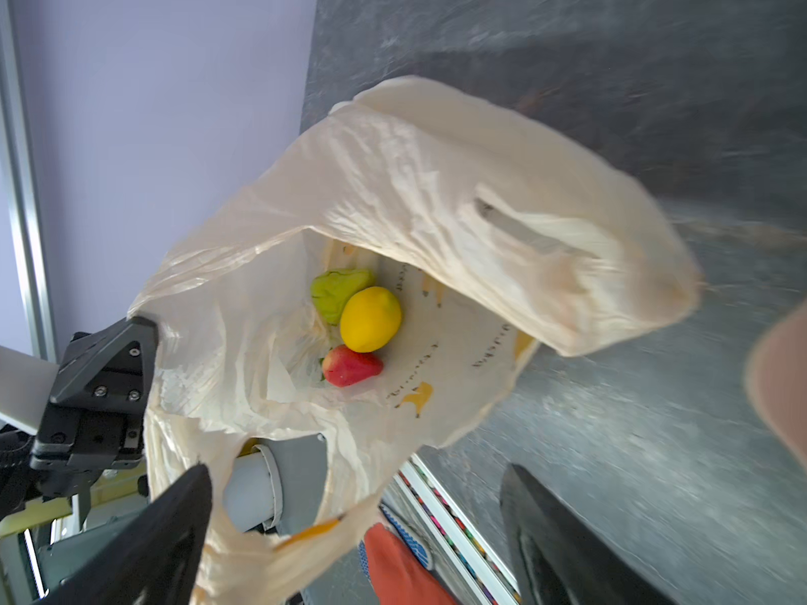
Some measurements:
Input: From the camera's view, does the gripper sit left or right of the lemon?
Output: Left.
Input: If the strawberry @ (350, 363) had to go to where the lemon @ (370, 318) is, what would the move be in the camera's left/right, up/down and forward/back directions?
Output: Right by 0.9 inches; up by 2.0 inches; back by 1.0 inches.
